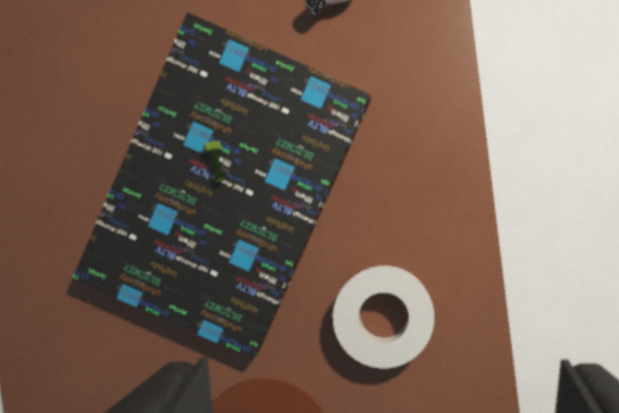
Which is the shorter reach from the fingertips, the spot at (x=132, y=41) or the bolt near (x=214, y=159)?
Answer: The bolt near (x=214, y=159)
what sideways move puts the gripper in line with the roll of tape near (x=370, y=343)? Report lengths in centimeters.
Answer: Left: 0.9 centimeters
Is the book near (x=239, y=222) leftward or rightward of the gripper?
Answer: Left
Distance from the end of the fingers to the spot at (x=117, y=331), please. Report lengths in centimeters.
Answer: 32.8 centimeters
